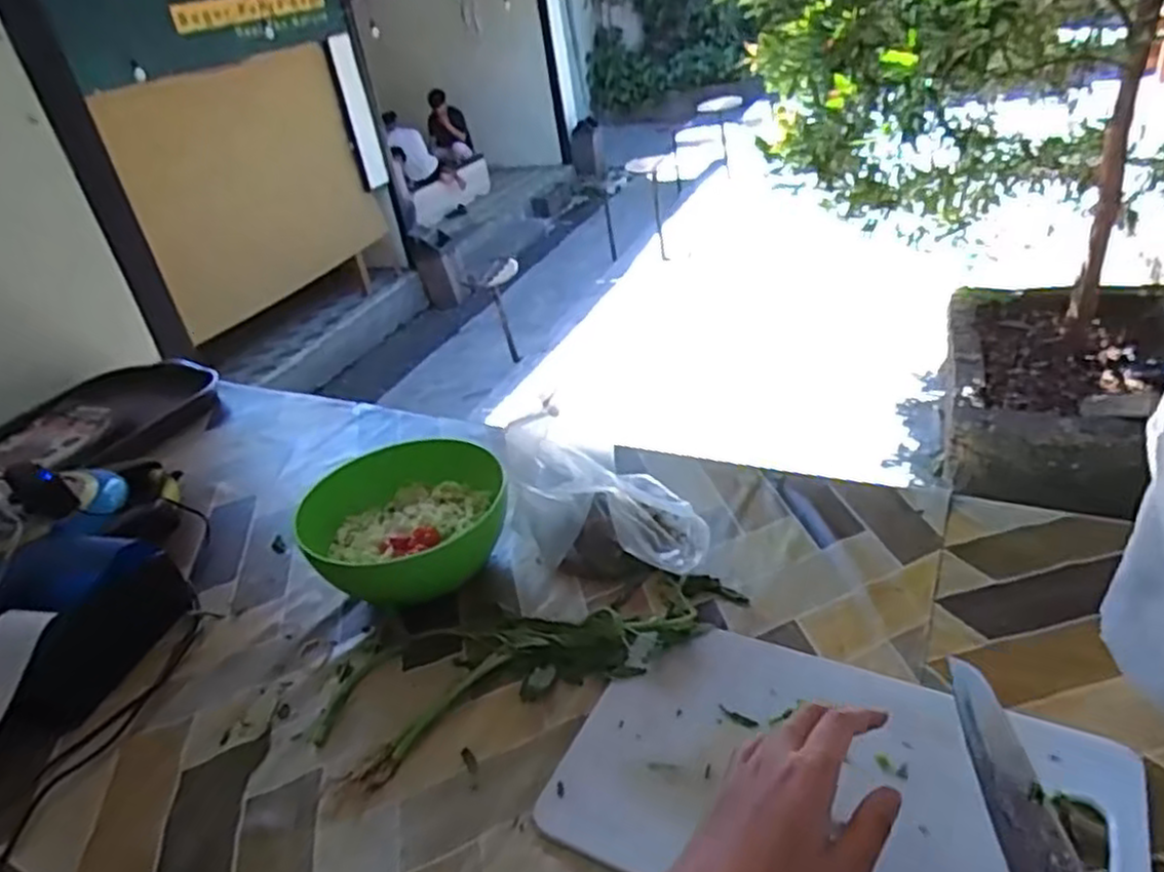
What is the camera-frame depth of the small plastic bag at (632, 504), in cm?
64.8
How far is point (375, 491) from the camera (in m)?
0.66
